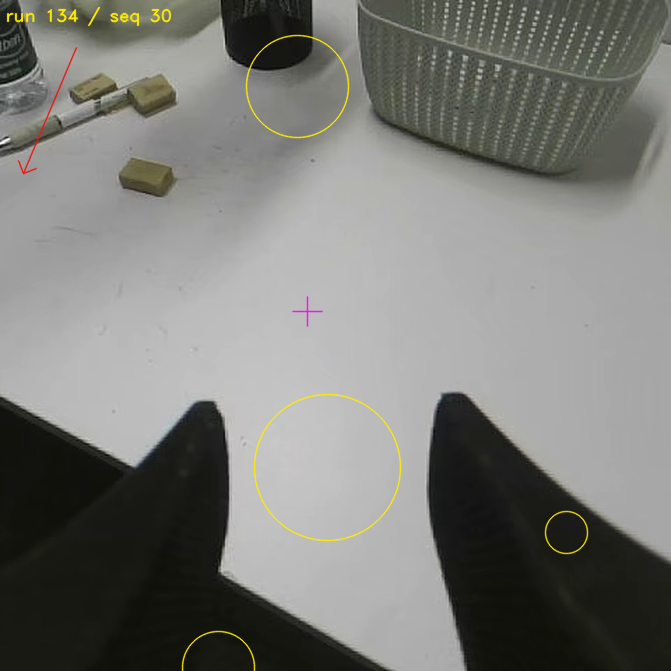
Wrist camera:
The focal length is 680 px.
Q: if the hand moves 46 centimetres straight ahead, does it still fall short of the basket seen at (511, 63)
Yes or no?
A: no
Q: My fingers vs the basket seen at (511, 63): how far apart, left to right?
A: 12.2 centimetres right
